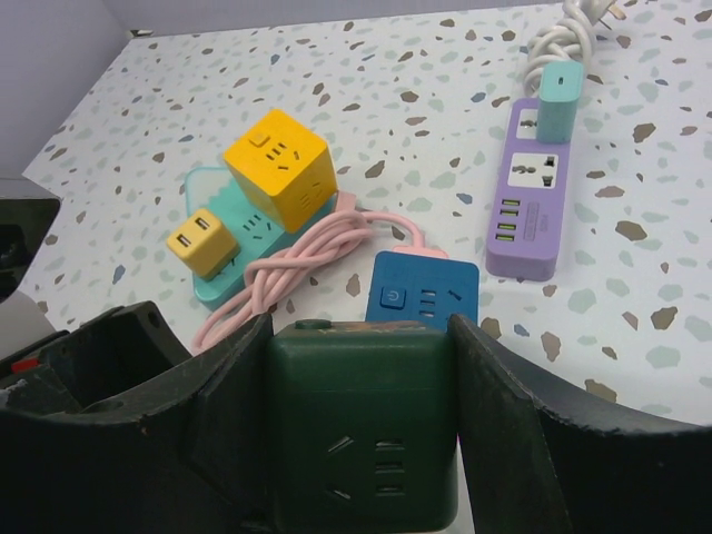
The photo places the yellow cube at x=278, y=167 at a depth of 31.4 cm.
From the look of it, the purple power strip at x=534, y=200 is 31.7 cm from the camera.
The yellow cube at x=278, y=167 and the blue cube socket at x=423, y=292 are 14.7 cm apart.
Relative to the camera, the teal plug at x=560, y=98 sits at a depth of 30.6 cm.
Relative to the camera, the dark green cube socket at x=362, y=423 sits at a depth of 12.1 cm.
